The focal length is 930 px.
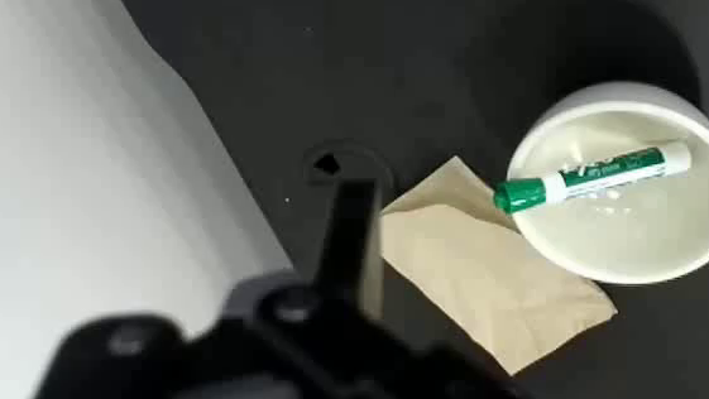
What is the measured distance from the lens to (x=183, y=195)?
0.770 m

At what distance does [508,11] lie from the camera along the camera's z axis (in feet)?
1.701

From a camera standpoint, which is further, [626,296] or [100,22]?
[100,22]

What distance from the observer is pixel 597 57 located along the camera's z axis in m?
0.522

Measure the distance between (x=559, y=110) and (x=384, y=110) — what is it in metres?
0.133

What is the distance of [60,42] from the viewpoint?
686 millimetres

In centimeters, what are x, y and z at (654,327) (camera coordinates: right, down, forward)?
(21.1, 9.1, 64.7)

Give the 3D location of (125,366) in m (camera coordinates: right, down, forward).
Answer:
(-0.024, 0.018, 0.106)

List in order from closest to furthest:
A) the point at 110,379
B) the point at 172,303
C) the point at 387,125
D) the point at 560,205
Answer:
the point at 110,379
the point at 560,205
the point at 387,125
the point at 172,303

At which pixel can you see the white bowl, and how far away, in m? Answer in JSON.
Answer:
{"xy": [647, 238], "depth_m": 0.546}

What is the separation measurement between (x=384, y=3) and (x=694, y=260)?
23.1 cm

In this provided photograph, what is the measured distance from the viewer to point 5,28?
0.656 meters

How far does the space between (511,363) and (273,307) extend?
601 millimetres

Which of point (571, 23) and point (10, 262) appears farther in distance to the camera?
point (10, 262)

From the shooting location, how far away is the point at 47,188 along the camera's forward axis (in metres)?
0.675

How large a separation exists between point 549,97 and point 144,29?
25.7cm

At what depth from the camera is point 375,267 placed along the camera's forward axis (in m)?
0.141

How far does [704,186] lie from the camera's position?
507mm
